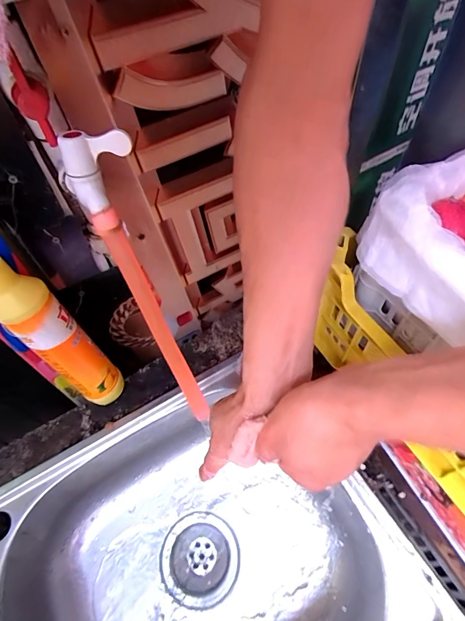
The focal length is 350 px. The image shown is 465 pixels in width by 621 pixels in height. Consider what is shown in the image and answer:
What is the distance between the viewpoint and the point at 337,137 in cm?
26.3

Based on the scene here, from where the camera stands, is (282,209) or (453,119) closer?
(282,209)

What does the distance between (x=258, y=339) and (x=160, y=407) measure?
0.234m

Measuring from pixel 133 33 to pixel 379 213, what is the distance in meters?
0.268

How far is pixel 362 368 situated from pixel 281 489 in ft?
1.225

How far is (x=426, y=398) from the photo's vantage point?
0.569 ft

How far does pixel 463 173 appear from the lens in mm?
283

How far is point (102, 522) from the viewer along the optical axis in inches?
19.62

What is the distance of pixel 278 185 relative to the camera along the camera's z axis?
0.862 feet

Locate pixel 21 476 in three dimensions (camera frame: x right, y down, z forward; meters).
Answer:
(-0.258, 0.203, 0.425)

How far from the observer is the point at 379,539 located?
0.375 meters

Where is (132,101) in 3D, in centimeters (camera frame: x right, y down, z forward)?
(-9.8, -20.4, 33.9)

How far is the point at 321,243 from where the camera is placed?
0.275m

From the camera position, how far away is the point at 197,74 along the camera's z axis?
0.352 m

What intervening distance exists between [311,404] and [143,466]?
15.33 inches

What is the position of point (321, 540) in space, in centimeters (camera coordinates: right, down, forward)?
(12.2, 31.3, 47.2)

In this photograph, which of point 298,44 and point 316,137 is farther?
point 316,137

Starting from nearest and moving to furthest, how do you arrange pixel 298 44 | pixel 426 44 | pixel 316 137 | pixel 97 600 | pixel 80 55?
1. pixel 298 44
2. pixel 316 137
3. pixel 80 55
4. pixel 97 600
5. pixel 426 44

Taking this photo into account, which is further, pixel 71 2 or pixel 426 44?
pixel 426 44

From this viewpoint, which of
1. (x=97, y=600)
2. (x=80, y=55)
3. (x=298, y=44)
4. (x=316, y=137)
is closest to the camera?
(x=298, y=44)

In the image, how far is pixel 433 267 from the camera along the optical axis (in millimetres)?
230

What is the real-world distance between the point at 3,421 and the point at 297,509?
0.683 meters

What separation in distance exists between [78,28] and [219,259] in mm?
314
